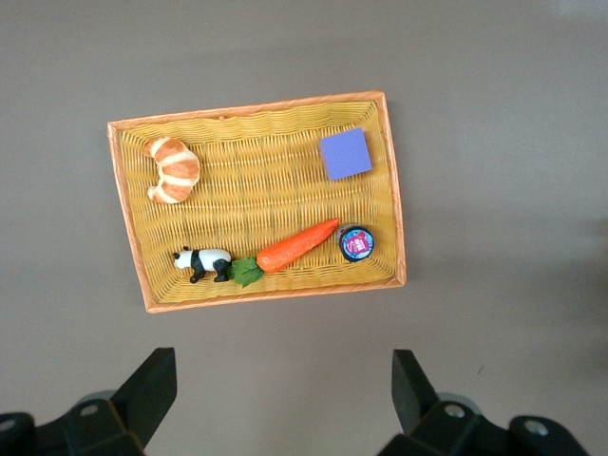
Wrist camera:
Q1. Distance from the jaw tips to the blue block along the approach axis? Measure in centimeters. Tell me briefly.
A1. 36.5 cm.

Q2. need to line up on the blue block, how much each way
Measure in centimeters. Use a full sentence.
A2. Move 6.3 cm right and 14.2 cm up to align with the blue block.

Q3. Looking at the wrist feed, should the fingers be moved up or down to point at the basket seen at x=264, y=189? Tell me briefly.
A3. Up, in the camera frame.

Q4. The croissant is on the left or the right of the end effector? Tell me briefly.
A4. Hmm, left.

Q5. Does the basket lie left or right of the jaws? Tell me briefly.
A5. My answer: left.

Q6. In the wrist-mounted camera's picture, how far above or below the tool's aim does the croissant appear? Measure in centimeters. Tell me briefly.
A6. Shift 12.8 cm up to line up.

